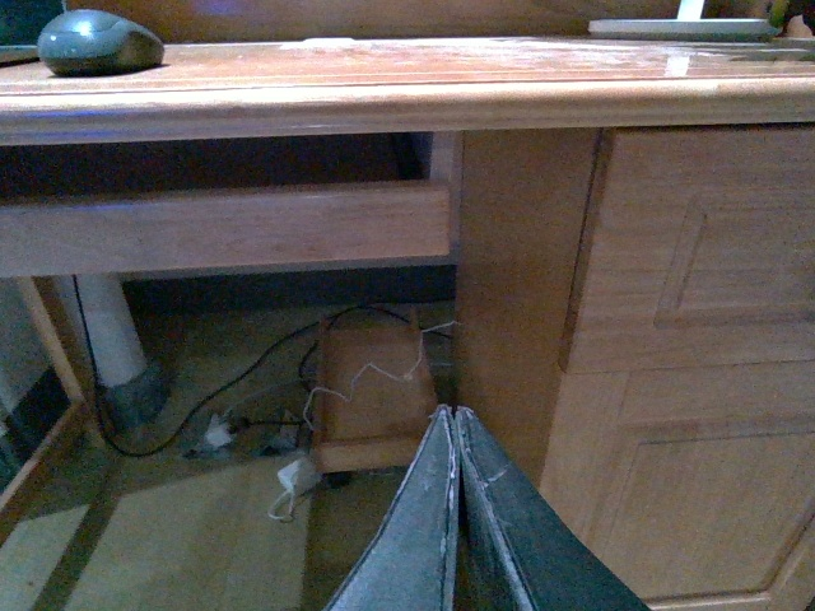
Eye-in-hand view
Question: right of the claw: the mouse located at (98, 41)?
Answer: No

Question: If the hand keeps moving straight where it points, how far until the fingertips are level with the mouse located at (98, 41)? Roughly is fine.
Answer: Roughly 12 inches.

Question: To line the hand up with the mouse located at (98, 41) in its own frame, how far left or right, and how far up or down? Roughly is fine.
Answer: Left 9 inches, up 2 inches.

